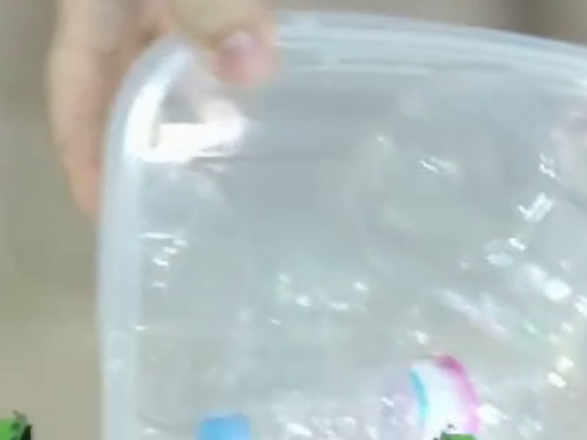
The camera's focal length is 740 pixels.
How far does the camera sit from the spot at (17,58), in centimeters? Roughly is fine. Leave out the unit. 35
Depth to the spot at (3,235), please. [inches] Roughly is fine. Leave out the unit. 14
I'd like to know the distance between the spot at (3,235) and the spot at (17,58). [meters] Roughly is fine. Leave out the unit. 0.09
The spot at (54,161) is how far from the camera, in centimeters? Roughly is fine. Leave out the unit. 36
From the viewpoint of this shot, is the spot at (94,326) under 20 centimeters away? No
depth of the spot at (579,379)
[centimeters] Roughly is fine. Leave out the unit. 36
